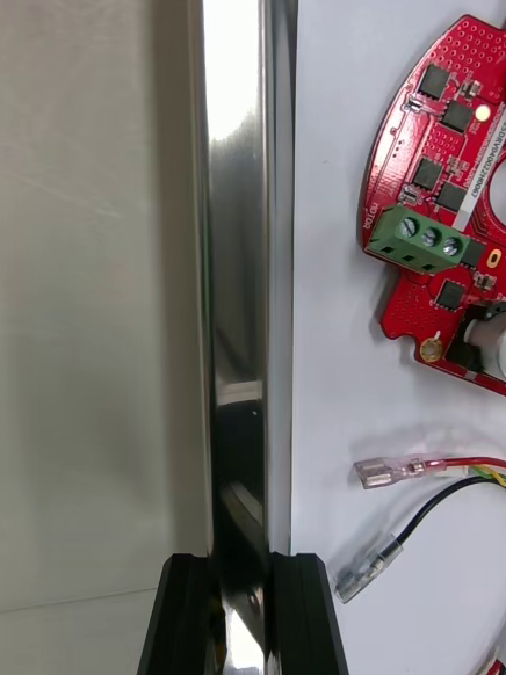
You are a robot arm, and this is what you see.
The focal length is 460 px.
1. Kindly provide the distance between pixel x=144, y=500 and the round red circuit board seen at x=454, y=207. (in metres)
0.107 m
2. does the round red circuit board seen at x=454, y=207 sit further than 0.066 m away from the lens
Yes or no?
yes
3. Let me know the depth of pixel x=500, y=498. (in metres)
About 0.142 m.
